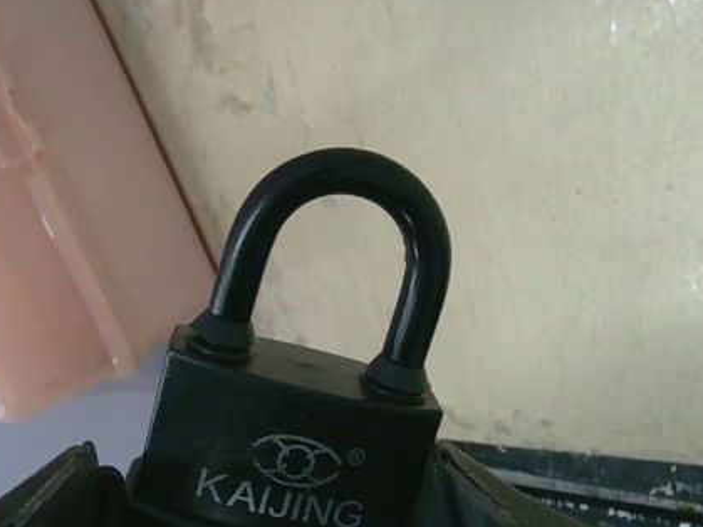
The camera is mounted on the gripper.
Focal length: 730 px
**Range to the spot at (509, 161)?**
approximately 35.5 centimeters

**how far away is the black padlock near (289, 462) from the camera in this shot**
approximately 12.9 centimeters

**Has the spot at (658, 51) got more than 20 centimeters of space between it and the camera?**
yes

**between the spot at (369, 26) and the spot at (403, 192) which is further from camera**
the spot at (369, 26)

**How far is the black padlock near (289, 462) from the spot at (369, 26)?**
approximately 29.6 centimeters

**Work out how far the spot at (368, 484) is from the camera's viewpoint.**
approximately 13.2 centimeters

